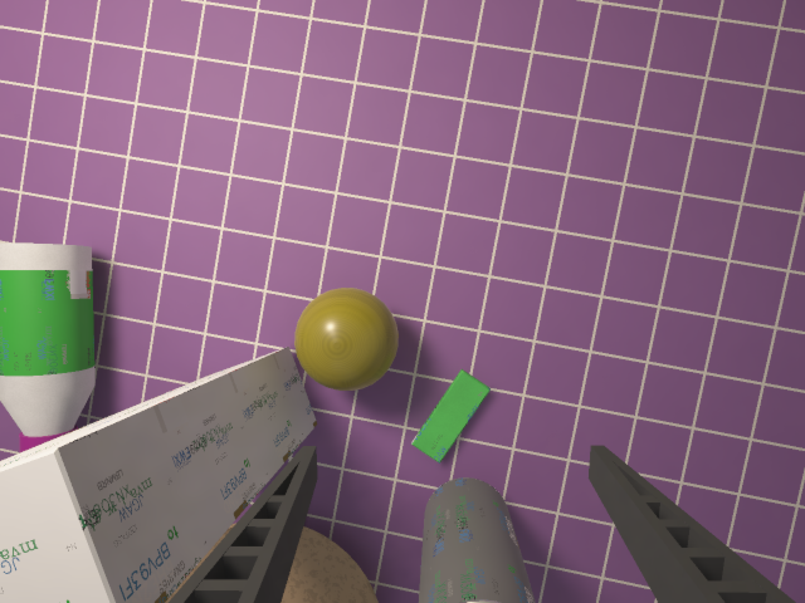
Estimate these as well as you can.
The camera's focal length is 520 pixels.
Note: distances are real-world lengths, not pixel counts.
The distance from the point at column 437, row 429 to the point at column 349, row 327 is 9.6 cm.
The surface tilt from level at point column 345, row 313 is 35 degrees.
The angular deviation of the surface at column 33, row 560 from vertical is 90 degrees.
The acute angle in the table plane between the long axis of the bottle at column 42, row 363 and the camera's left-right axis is 90 degrees.
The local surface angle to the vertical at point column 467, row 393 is 90 degrees.
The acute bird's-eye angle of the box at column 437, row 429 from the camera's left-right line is 57 degrees.
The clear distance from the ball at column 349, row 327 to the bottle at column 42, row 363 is 13.3 cm.
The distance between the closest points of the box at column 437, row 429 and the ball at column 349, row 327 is 4.2 cm.
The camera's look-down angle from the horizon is 85 degrees.
